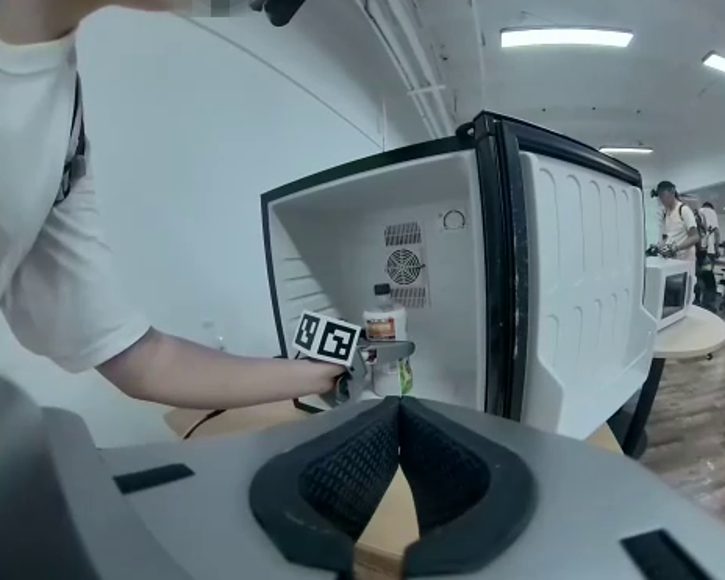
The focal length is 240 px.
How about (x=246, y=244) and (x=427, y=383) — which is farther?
(x=246, y=244)

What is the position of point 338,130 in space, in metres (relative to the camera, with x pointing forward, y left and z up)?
(1.535, 0.205, 1.162)

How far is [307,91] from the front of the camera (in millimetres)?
1203

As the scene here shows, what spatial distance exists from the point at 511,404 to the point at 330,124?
5.973 feet

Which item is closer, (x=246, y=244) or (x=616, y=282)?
(x=616, y=282)

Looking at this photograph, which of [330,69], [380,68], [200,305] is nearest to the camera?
[200,305]

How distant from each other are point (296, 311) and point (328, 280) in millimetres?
124

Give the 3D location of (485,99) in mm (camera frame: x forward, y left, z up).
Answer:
(2807, -1881, 3083)

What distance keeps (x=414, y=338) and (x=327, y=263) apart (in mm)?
279

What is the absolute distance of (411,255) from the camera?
52.1cm

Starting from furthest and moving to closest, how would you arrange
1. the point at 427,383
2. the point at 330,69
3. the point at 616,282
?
1. the point at 330,69
2. the point at 427,383
3. the point at 616,282

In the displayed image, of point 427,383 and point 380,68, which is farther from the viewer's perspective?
point 380,68

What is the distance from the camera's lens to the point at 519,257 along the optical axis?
199 millimetres

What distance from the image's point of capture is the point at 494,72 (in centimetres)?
231.3

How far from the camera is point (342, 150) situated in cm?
160.4

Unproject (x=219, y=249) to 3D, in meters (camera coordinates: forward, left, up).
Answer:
(0.868, 0.565, 0.153)

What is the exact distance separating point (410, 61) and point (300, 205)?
7.558 ft

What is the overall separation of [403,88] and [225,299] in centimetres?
317.2

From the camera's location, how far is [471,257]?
450 mm

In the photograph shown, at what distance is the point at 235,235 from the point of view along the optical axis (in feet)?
3.039

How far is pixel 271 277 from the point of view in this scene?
1.539ft

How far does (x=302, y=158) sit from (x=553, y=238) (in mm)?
1364

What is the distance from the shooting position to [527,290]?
0.673ft
